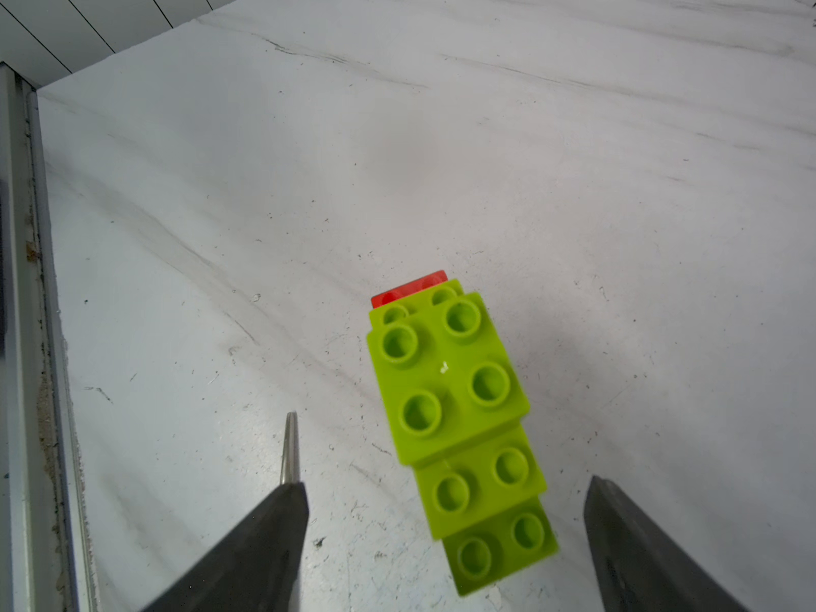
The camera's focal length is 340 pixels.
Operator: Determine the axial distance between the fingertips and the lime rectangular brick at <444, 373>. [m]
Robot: 0.009 m along the approach axis.
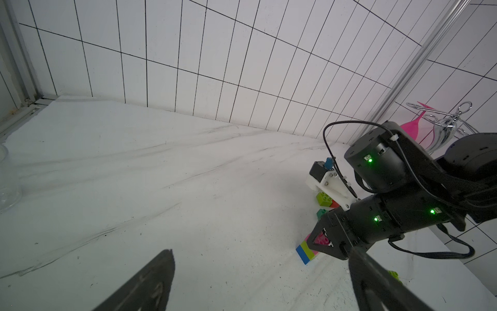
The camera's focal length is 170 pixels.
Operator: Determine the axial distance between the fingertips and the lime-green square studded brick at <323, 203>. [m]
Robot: 0.308 m along the approach axis.
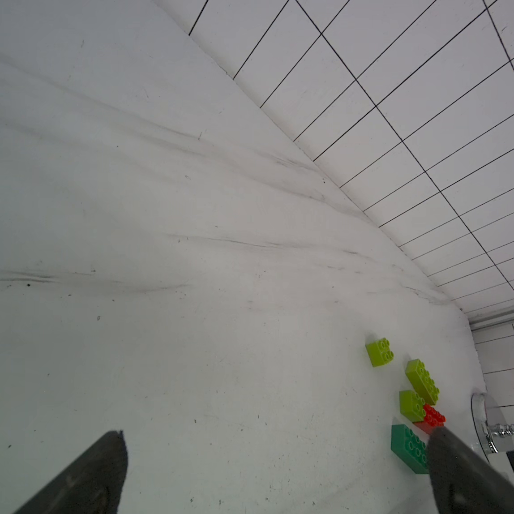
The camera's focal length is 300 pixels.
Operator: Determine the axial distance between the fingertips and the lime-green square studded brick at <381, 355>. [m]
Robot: 0.270 m along the approach axis.
